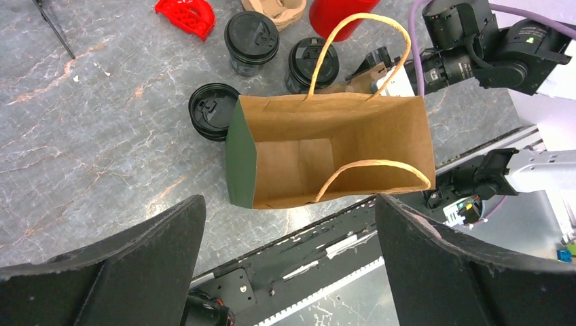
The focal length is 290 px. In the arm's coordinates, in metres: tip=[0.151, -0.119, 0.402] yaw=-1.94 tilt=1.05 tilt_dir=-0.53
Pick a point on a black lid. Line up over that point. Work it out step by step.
Black lid: pixel (214, 98)
Where the gripper would land: (232, 204)
Gap right in the picture ≈ -0.037 m
Gap up in the picture ≈ 0.182 m
Picture right, in the arm's axes = (cos(yaw), sin(yaw)) = (cos(-1.94), sin(-1.94)) = (-0.361, -0.933)
Picture up, in the arm's axes = (-sin(yaw), cos(yaw)) = (0.933, -0.361)
Move = gap right × picture right + gap up × picture up = -0.037 × (-0.361, -0.933) + 0.182 × (0.933, -0.361) = (0.183, -0.031) m
Goal = tip + move = (0.151, -0.119) + (0.183, -0.031) = (0.334, -0.150) m
Distance to move = √(0.183² + (-0.031)²) = 0.186 m
Lined up already (within 0.02 m)? 0.186 ≥ 0.02, so no
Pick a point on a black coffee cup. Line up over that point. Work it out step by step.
Black coffee cup: pixel (305, 52)
Where the gripper would land: (232, 204)
Gap right in the picture ≈ 0.106 m
Gap up in the picture ≈ 0.251 m
Picture right, in the arm's axes = (cos(yaw), sin(yaw)) = (cos(-1.94), sin(-1.94)) = (-0.361, -0.933)
Picture up, in the arm's axes = (-sin(yaw), cos(yaw)) = (0.933, -0.361)
Move = gap right × picture right + gap up × picture up = 0.106 × (-0.361, -0.933) + 0.251 × (0.933, -0.361) = (0.196, -0.190) m
Goal = tip + move = (0.151, -0.119) + (0.196, -0.190) = (0.347, -0.309) m
Distance to move = √(0.196² + (-0.190)²) = 0.273 m
Lined up already (within 0.02 m)? 0.273 ≥ 0.02, so no
